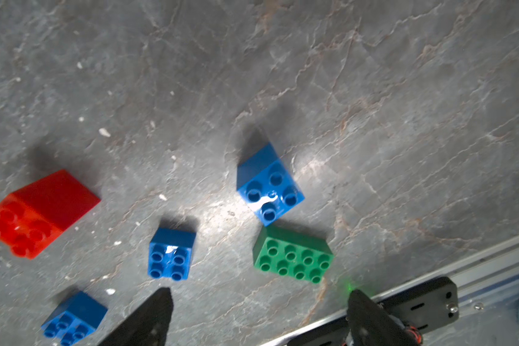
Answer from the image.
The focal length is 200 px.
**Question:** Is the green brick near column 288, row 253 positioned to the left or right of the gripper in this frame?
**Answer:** Right.

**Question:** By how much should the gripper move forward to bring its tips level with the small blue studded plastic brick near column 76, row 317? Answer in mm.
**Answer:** About 46 millimeters.

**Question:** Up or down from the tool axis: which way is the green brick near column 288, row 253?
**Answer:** Down.

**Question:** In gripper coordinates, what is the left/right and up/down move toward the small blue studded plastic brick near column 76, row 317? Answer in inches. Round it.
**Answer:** Left by 6 inches, down by 4 inches.

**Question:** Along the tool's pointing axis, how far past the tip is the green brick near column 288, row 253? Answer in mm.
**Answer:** About 63 millimeters.

